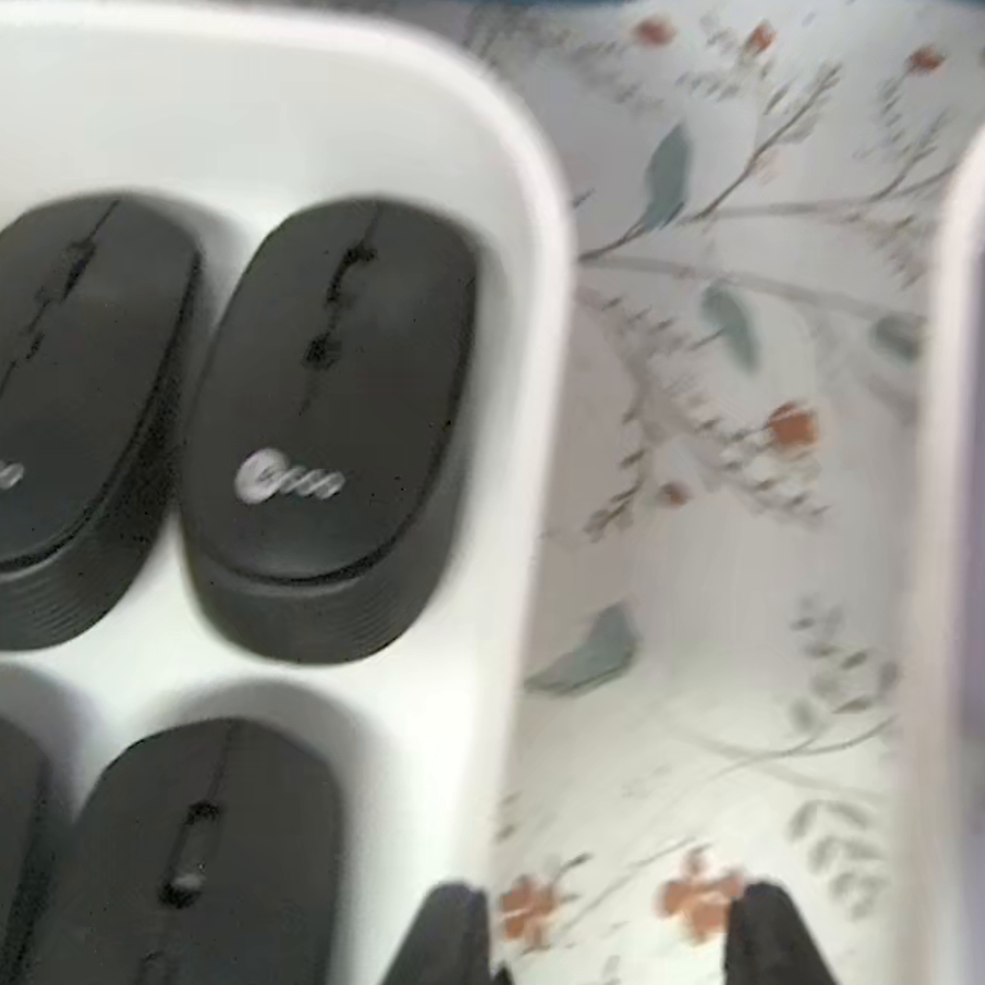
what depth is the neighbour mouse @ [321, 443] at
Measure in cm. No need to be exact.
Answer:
approx. 22 centimeters
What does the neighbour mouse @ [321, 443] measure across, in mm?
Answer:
approx. 60 millimeters
